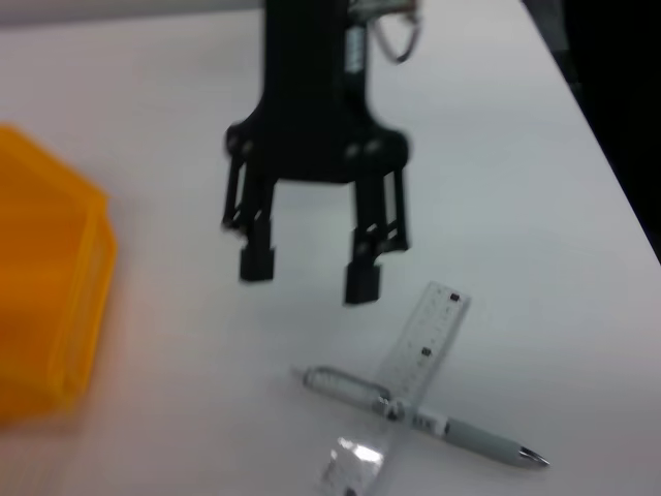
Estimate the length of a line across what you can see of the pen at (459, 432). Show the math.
True size ≈ 14.3 cm
Opposite edges: (302, 371), (547, 466)
Apparent size = √((547 - 302)² + (466 - 371)²) = 263 px
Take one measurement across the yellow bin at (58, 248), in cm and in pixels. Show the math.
True size ≈ 14.2 cm
Opposite edges: (58, 160), (58, 409)
Apparent size = 409 - 160 = 249 px
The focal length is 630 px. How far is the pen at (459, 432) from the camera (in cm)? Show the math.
Distance from the camera = focal length × true size / apparent size = 630 × 14.3 / 263 = 34.3 cm
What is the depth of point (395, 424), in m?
0.355
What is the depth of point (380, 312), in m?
0.405
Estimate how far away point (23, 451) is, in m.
0.350
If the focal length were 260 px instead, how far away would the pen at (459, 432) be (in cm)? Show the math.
Distance from the camera = focal length × true size / apparent size = 260 × 14.3 / 263 = 14.1 cm
